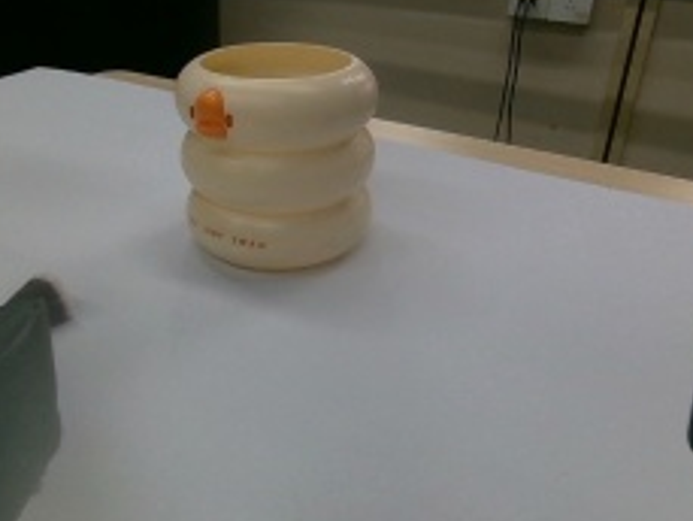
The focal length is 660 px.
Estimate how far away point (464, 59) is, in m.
1.55
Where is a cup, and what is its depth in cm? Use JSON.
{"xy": [276, 101], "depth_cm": 29.6}
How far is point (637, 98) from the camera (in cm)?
142.5
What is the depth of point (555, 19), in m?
1.40
